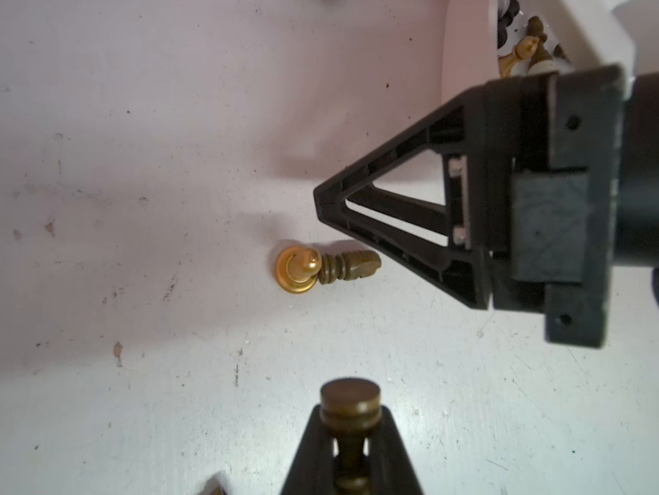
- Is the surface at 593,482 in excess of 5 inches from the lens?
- yes
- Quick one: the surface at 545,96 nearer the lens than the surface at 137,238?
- yes
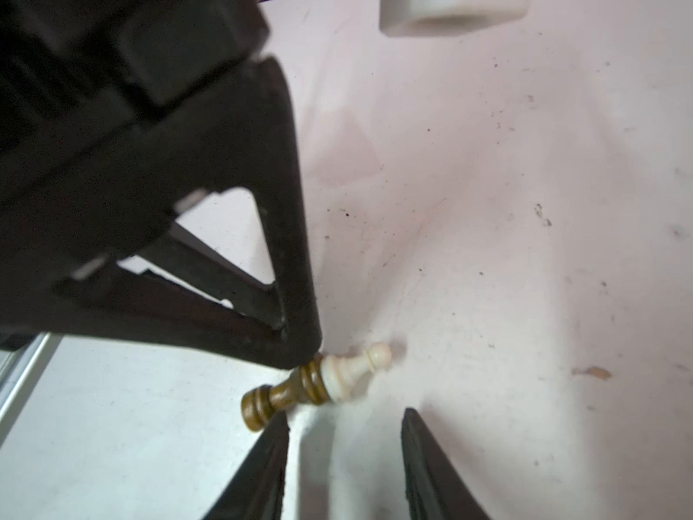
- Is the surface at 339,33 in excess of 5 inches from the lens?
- yes
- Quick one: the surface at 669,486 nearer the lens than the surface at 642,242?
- yes
